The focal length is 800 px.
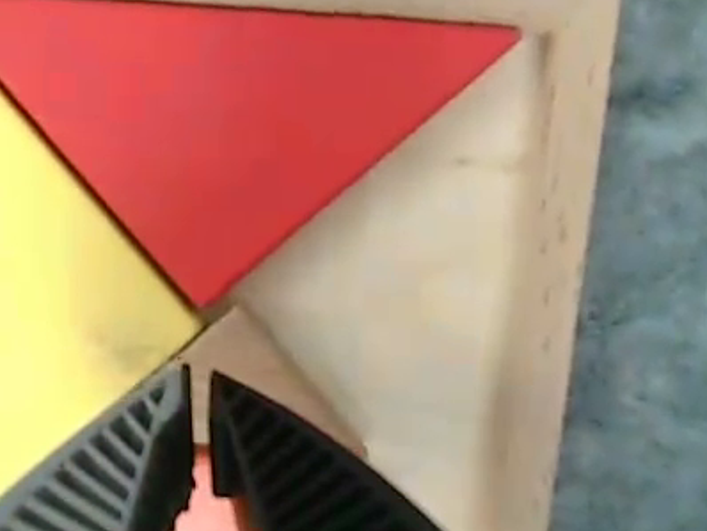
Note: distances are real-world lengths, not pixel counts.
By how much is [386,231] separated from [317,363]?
2.7 centimetres

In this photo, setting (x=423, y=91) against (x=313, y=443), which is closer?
(x=313, y=443)

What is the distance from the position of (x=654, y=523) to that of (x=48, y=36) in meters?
0.137

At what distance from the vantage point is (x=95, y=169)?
131 millimetres

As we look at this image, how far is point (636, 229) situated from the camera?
14.9 cm

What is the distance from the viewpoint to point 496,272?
14.4 centimetres

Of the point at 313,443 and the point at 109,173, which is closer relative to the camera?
the point at 313,443

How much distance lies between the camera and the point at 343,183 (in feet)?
0.440

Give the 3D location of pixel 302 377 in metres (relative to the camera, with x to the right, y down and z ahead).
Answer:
(-0.009, 0.020, 0.143)

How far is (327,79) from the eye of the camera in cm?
13.3

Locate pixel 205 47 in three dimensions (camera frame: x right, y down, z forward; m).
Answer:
(-0.024, -0.036, 0.131)

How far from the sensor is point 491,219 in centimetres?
14.3

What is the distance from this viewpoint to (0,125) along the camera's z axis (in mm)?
129

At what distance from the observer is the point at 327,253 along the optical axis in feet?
0.466

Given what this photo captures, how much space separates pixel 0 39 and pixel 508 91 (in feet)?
0.279

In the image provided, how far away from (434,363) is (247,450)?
48 mm
